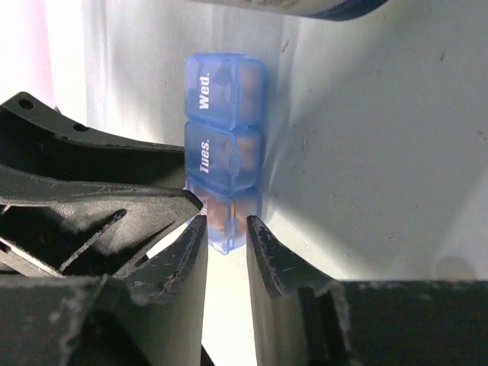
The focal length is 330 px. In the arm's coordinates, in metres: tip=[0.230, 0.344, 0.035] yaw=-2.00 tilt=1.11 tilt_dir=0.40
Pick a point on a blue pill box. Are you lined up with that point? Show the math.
Blue pill box: at (226, 210)
Spot straight below the gripper: (227, 222)
Error right in the image ≈ 0.001 m
Error up in the image ≈ 0.006 m
Image right, in the arm's axes = (cos(yaw), sin(yaw)) = (cos(-2.00), sin(-2.00)) = (-0.416, -0.909)
Image up, in the arm's axes = (-sin(yaw), cos(yaw)) = (0.909, -0.416)
Move = error right · image right + error up · image up = 0.001 · (-0.416, -0.909) + 0.006 · (0.909, -0.416) = (0.005, -0.003) m
New position = tip + move = (0.230, 0.344) + (0.005, -0.003) = (0.235, 0.341) m
Length of the move = √(0.005² + (-0.003)²) = 0.006 m
Lined up (within 0.02 m)? 0.006 < 0.02, so yes
